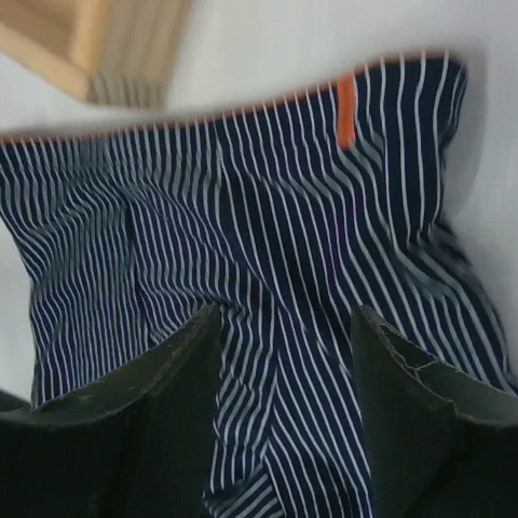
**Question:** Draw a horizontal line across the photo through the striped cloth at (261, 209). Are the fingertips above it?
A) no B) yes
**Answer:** A

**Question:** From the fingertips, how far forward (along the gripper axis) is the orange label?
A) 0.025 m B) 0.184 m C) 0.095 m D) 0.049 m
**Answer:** C

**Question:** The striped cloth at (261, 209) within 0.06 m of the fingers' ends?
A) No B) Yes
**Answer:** A

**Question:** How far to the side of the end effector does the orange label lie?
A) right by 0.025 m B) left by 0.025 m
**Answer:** A

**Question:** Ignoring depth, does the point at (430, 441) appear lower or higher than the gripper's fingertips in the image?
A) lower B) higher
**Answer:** A

